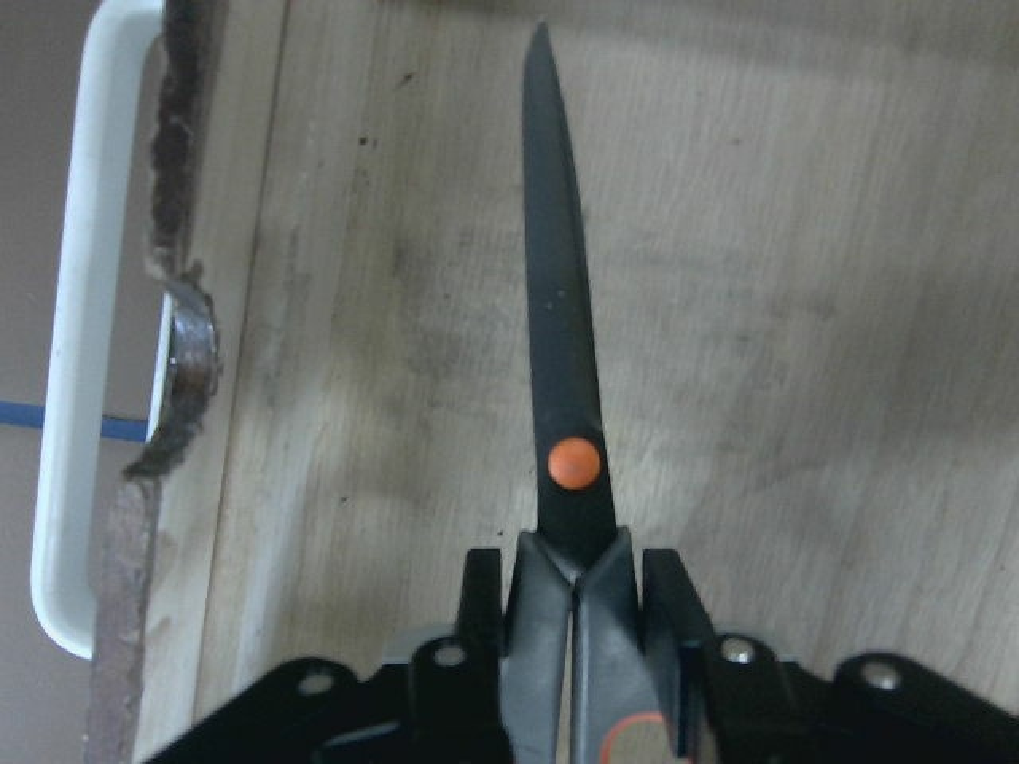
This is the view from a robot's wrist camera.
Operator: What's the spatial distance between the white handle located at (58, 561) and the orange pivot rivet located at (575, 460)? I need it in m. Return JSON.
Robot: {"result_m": 0.137}
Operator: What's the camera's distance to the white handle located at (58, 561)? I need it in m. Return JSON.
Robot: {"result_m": 0.185}
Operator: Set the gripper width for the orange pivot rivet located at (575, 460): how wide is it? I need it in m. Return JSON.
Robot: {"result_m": 0.010}
